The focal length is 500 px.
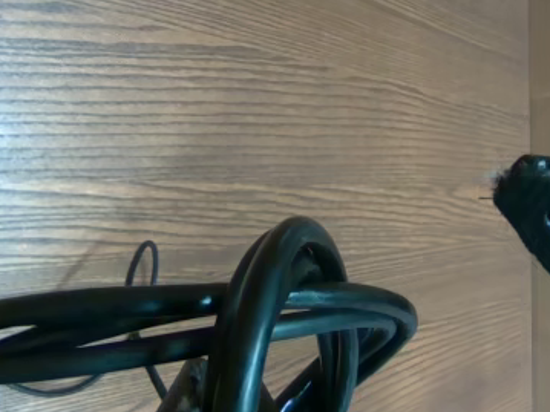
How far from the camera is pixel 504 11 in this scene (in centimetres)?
78.2

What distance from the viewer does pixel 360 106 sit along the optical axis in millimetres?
542

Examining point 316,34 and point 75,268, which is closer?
point 75,268

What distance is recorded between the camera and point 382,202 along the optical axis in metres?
0.567

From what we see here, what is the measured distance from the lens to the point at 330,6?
20.04 inches

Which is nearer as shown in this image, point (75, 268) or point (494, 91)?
point (75, 268)

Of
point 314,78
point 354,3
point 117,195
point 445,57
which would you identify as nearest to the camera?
point 117,195

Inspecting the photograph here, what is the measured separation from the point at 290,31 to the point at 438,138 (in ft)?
0.901

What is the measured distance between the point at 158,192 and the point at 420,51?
0.405m

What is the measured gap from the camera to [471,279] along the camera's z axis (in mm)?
706

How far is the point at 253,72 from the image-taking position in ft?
1.439

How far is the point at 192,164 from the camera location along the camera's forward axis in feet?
1.289

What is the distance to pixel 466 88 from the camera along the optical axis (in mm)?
700

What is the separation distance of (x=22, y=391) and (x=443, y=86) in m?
0.585

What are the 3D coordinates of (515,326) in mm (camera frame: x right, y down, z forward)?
(368, 187, 800)

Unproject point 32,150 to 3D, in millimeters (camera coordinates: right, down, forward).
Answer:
(-156, -36, 308)

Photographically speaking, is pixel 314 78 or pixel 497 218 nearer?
pixel 314 78

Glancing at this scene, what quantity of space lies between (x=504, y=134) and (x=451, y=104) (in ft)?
0.529

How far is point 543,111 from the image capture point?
0.836 meters

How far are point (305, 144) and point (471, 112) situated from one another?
33.7 centimetres

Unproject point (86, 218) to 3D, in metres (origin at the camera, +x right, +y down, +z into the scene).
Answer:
(-0.130, 0.008, 0.333)

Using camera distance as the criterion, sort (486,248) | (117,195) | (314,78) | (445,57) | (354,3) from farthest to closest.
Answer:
(486,248) → (445,57) → (354,3) → (314,78) → (117,195)

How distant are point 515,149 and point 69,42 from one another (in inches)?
27.58
